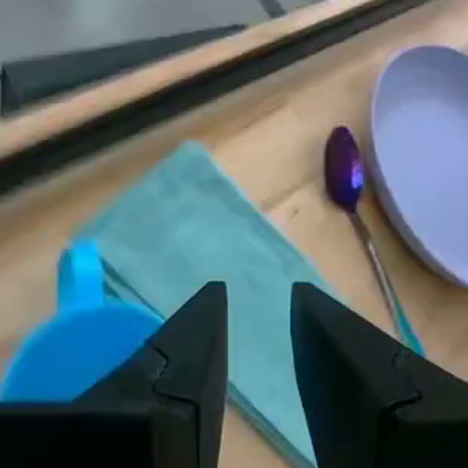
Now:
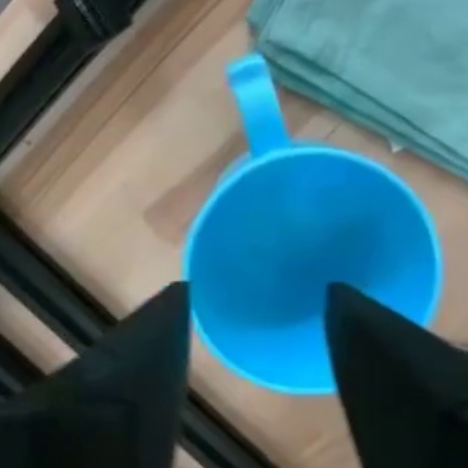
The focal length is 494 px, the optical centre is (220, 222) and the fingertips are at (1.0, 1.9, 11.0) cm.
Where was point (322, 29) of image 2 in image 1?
[127, 254]
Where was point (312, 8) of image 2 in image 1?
[122, 239]
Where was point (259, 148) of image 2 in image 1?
[80, 299]
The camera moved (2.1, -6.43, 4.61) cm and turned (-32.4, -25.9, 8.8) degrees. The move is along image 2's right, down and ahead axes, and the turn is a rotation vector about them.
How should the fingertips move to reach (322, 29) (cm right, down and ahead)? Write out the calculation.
Match in image 1: (127, 254)
Lens distortion: small
With the camera's turn undone = (127, 254) rotated by (32.4, 25.9, -8.8) degrees = (345, -58)
Shift in y = -58 − 29 = -87 px
Pixels from centre = -58 − 222 = -280 px
Depth = (focal length × move down − pixels from centre × move ahead) ÷ shift = (494 × (-6.43) − (-280) × 4.61) ÷ (-87) = (-3176.42 − (-1290.8)) ÷ (-87) = -1885.62 ÷ (-87) = 21.7 cm
Right of the camera = (x − centre x) × depth ÷ focal length = (322 − 220) × 21.7 ÷ 494 = 4.5 cm
Down from the camera = (y − centre y) × depth ÷ focal length = (29 − 222) × 21.7 ÷ 494 = -8.5 cm
From the fingertips = (right, down, depth) − fingertips = (4.5, -8.5, 21.7) − (1.0, 1.9, 11.0) = (3.5, -10.4, 10.7) cm
Would closing now pinch that exact spot? no
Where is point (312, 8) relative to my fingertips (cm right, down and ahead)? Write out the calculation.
Match in image 1: (122, 239)
Lens distortion: small
With the camera's turn undone = (122, 239) rotated by (32.4, 25.9, -8.8) degrees = (337, -76)
Shift in y = -76 − 8 = -84 px
Pixels from centre = -76 − 222 = -298 px
Depth = (focal length × move down − pixels from centre × move ahead) ÷ shift = (494 × (-6.43) − (-298) × 4.61) ÷ (-84) = (-3176.42 − (-1373.78)) ÷ (-84) = -1802.64 ÷ (-84) = 21.5 cm
Right of the camera = (x − centre x) × depth ÷ focal length = (312 − 220) × 21.5 ÷ 494 = 4.0 cm
Down from the camera = (y − centre y) × depth ÷ focal length = (8 − 222) × 21.5 ÷ 494 = -9.3 cm
From the fingertips = (right, down, depth) − fingertips = (4.0, -9.3, 21.5) − (1.0, 1.9, 11.0) = (3.0, -11.2, 10.5) cm
Would closing now pinch that exact spot? no
